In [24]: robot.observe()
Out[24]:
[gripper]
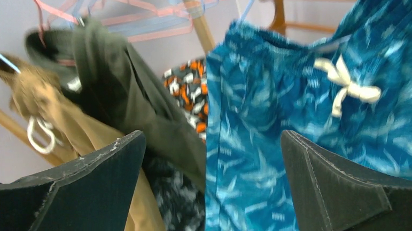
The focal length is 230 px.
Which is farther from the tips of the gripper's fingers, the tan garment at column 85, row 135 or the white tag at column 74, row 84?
the white tag

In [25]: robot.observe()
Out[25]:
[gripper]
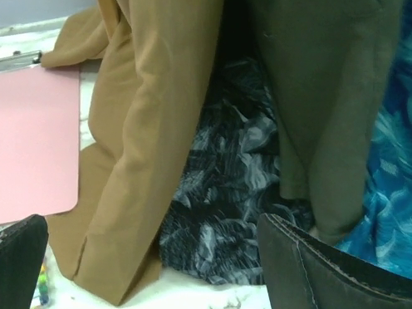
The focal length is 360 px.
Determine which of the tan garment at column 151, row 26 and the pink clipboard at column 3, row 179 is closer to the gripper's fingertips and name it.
the tan garment

